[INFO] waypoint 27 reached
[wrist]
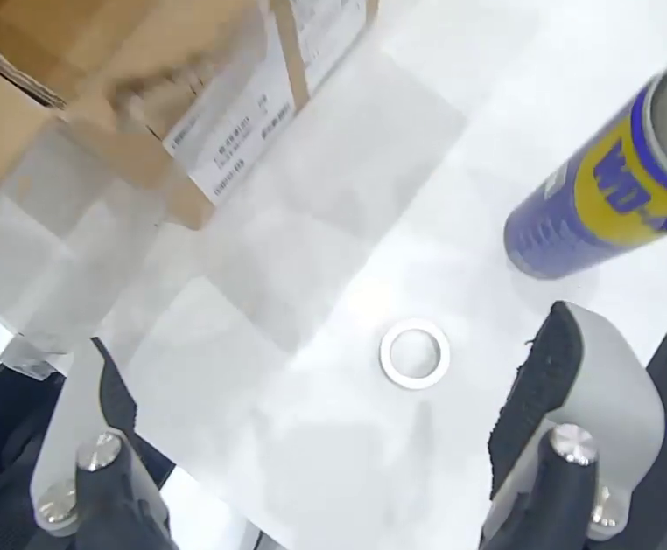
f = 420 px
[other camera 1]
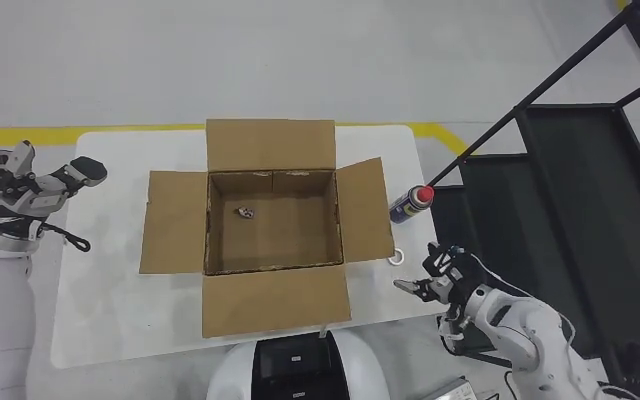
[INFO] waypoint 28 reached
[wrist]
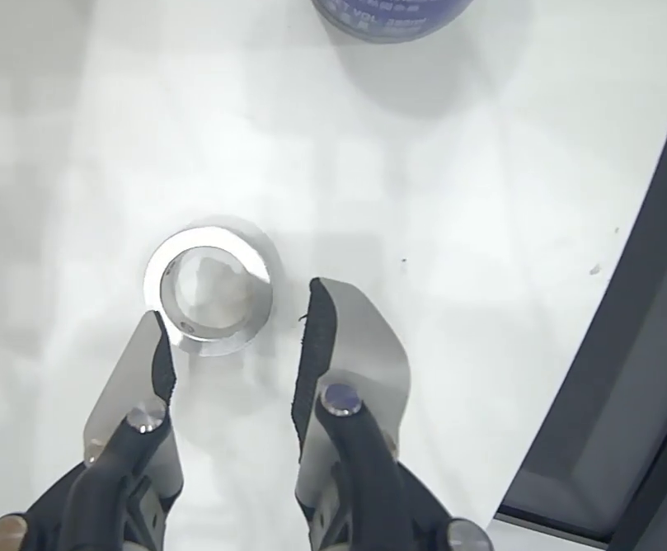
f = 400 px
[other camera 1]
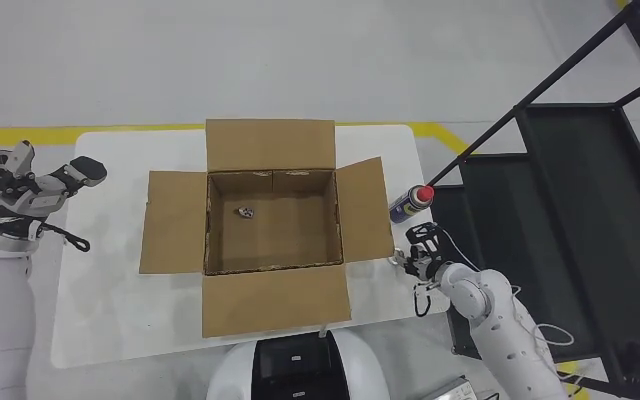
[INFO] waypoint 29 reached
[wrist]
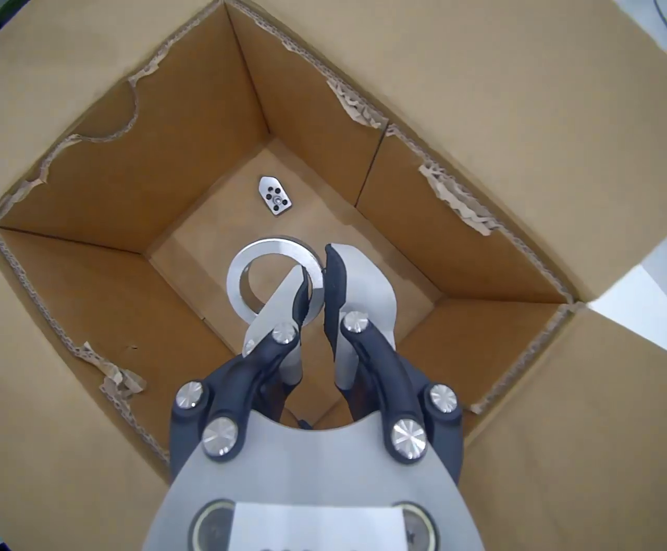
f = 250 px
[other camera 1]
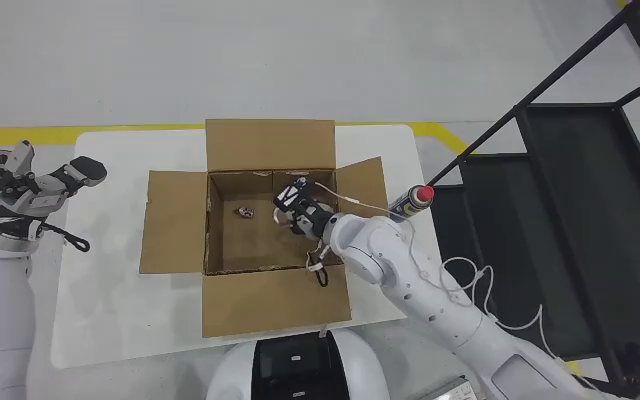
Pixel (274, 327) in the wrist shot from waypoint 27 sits 31.6 centimeters from the camera.
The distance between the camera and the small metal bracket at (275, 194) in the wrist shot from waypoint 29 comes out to 28.7 centimeters.
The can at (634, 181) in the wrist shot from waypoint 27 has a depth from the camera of 17.2 centimeters.
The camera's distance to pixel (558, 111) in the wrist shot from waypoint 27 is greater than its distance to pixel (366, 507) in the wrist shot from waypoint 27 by 4.7 centimeters.
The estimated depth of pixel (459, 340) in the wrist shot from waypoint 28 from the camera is 16.3 centimeters.
